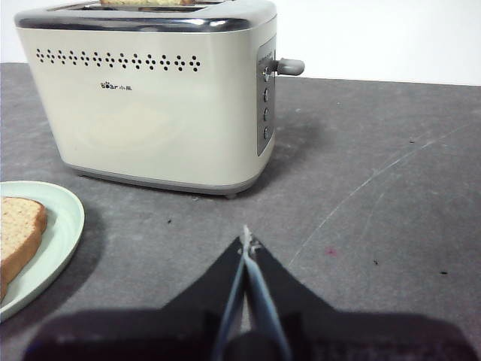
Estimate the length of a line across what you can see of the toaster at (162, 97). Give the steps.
True size ≈ 24.2 cm
Opposite edges: (42, 100), (275, 96)
Apparent size = √((275 - 42)² + (100 - 96)²) = 233 px
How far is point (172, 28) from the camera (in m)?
0.272
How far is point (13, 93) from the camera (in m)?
0.679
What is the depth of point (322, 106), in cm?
59.7
